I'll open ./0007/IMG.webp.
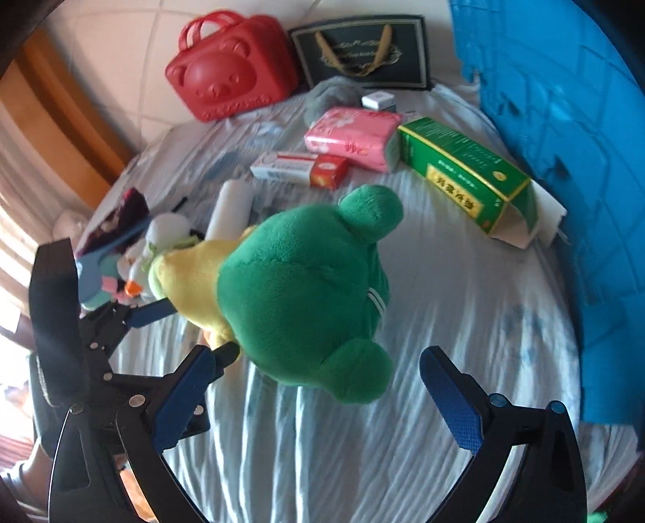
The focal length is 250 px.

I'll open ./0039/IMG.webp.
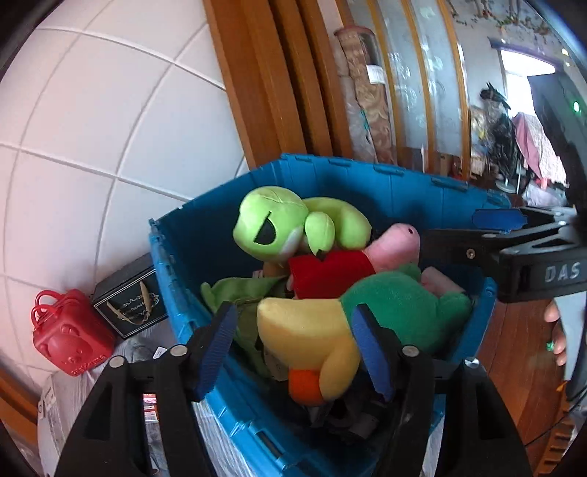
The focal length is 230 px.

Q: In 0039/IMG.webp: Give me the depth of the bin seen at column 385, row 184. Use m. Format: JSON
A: {"result_m": 0.370}
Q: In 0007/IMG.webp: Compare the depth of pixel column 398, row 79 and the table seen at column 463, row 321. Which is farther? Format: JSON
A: {"result": "pixel column 398, row 79"}
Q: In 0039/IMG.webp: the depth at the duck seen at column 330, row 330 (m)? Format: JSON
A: {"result_m": 0.170}
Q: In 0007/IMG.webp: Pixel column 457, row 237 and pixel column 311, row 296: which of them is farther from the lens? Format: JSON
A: {"result": "pixel column 457, row 237"}
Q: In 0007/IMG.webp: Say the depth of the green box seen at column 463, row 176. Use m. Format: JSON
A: {"result_m": 0.201}
